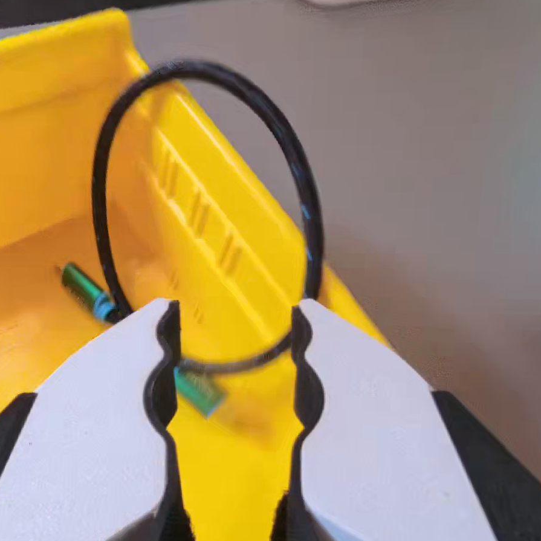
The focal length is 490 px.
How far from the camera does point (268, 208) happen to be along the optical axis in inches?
7.22

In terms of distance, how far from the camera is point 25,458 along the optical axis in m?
0.07

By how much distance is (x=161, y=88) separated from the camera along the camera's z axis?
20.2 cm

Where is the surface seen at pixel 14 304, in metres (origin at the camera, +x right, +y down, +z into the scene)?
(-0.130, 0.019, 0.238)

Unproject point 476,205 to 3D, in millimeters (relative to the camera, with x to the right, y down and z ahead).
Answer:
(142, -40, 360)

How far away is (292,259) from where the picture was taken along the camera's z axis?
18.2 centimetres

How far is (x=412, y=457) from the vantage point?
0.253 ft

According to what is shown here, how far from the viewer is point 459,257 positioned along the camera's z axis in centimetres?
33.5

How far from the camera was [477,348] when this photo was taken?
11.99 inches

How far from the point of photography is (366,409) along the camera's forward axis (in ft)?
0.29

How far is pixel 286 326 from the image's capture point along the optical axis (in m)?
0.20
